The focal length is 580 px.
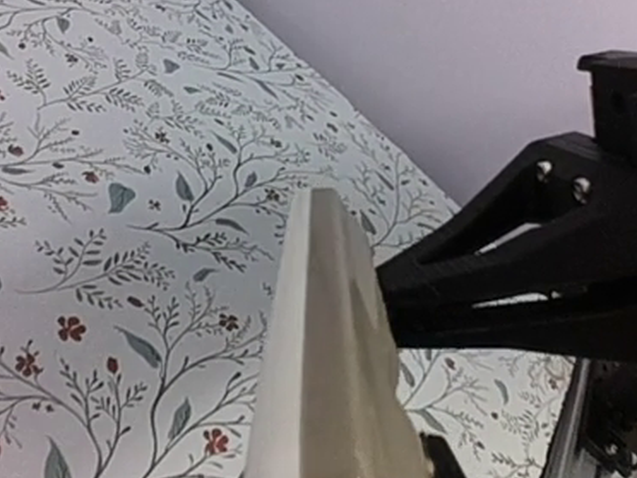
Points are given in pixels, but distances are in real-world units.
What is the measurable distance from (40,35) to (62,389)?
34.5cm

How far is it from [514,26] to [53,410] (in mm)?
678

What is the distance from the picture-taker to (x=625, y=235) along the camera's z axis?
0.413 feet

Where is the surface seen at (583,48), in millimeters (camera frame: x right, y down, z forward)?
(333, -233, 653)

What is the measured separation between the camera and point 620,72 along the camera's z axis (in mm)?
140

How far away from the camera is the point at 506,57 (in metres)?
0.71

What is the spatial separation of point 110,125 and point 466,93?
0.49m

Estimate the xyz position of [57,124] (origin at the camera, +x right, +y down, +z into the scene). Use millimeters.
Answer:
(-194, -80, 397)

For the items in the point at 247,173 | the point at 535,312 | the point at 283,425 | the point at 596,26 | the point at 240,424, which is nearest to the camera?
the point at 283,425

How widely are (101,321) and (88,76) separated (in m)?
0.25

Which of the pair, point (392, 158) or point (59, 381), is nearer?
point (59, 381)

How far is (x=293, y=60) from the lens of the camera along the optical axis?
76.6 centimetres

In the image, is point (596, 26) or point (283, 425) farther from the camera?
point (596, 26)

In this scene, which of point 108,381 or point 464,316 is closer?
point 464,316

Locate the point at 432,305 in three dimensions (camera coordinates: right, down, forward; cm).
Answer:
(2.9, 1.8, 14.9)

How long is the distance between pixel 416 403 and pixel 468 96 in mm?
474

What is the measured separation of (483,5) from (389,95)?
7.22 inches

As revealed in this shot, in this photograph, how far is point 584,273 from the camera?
0.431ft

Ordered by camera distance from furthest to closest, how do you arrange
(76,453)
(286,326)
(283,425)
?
(76,453), (286,326), (283,425)

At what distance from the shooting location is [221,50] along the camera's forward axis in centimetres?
65.7

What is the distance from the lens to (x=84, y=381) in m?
0.28

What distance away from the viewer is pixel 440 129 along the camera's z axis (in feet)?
2.54

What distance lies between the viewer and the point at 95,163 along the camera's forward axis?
0.39 metres
